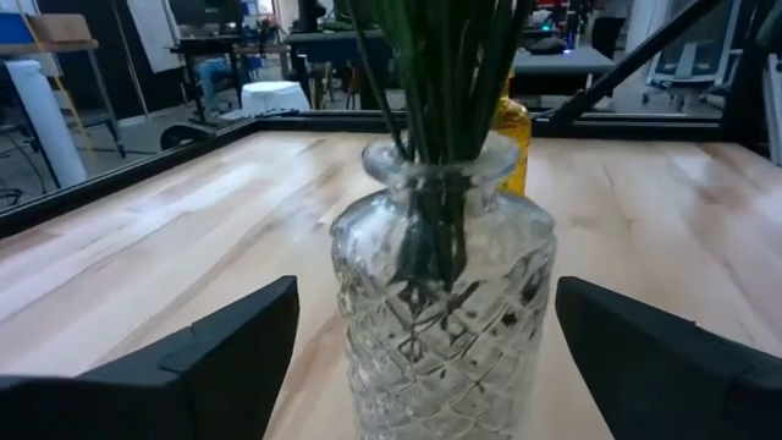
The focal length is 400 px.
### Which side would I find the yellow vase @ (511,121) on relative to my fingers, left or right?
Right

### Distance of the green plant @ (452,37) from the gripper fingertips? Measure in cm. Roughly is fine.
About 7 centimeters

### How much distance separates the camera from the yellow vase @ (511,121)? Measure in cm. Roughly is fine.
About 29 centimeters

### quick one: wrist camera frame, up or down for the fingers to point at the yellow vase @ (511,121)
Up

